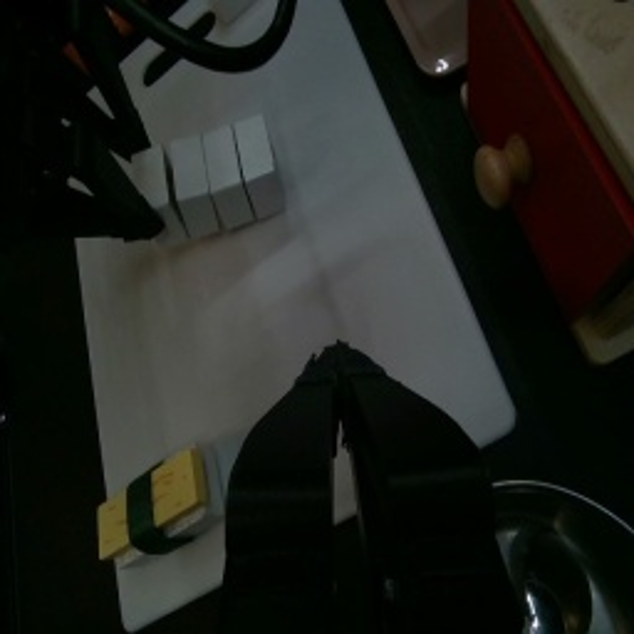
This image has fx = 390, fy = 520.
The cutting board at (375, 273) is at a depth of twenty-five centimetres.
By my estimate, pixel (132, 318) is thirty-four centimetres from the camera.
Pixel (243, 182) lies at roughly twenty-seven centimetres from the camera.
